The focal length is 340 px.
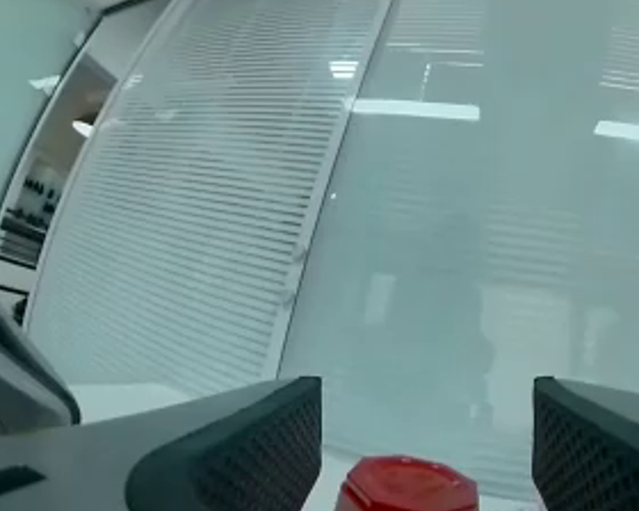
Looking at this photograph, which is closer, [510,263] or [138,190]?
[510,263]

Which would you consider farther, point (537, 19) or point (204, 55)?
point (204, 55)

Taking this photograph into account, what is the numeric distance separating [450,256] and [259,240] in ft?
1.423

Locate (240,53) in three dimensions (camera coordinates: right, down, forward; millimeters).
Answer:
(-293, -648, 1064)

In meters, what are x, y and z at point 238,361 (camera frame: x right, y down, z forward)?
(-0.179, 0.227, 0.768)

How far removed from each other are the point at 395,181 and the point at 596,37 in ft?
2.165

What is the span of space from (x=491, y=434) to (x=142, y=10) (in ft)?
7.747

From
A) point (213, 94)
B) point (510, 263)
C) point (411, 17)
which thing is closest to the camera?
point (510, 263)

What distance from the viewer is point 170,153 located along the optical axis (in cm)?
104.8

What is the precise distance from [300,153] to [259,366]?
0.490 m

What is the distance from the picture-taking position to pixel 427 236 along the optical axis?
656 mm

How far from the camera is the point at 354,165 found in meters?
0.766

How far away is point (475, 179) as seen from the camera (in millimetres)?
637

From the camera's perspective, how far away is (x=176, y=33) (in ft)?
4.233

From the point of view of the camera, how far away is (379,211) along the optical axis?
28.06 inches

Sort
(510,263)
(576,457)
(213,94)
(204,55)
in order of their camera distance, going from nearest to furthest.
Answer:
1. (576,457)
2. (510,263)
3. (213,94)
4. (204,55)

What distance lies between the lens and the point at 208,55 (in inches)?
44.64

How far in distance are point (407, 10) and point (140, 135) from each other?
3.139 feet

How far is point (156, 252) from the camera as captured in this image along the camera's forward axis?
95.6 cm

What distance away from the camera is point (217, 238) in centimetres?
87.5

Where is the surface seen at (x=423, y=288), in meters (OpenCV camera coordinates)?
(0.193, 0.066, 0.637)

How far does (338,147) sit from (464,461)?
702 mm

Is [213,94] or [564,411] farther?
[213,94]
